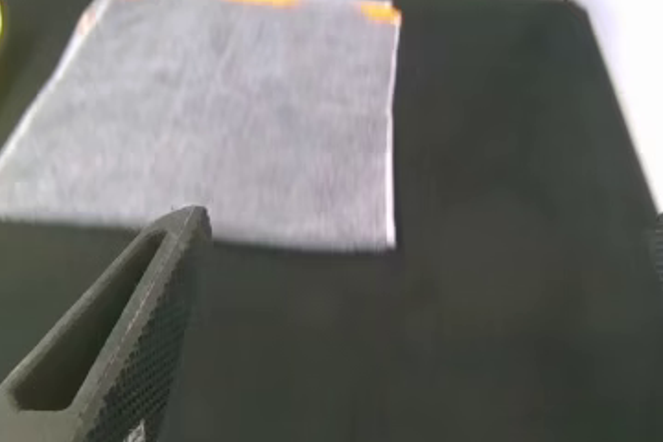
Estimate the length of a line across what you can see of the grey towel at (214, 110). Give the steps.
Actual span ≈ 31.7 cm
Edge pixels: (41, 94), (389, 128)
Span in the image = √((389 - 41)² + (128 - 94)²) = 350 px
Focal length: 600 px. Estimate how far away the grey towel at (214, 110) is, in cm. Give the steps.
Distance = focal length × actual span / span in the image = 600 × 31.7 / 350 = 54.3 cm
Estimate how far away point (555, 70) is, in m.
0.616
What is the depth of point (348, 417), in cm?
37.6
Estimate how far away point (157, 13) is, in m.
0.618
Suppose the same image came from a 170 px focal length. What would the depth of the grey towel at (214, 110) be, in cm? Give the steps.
Distance = focal length × actual span / span in the image = 170 × 31.7 / 350 = 15.4 cm
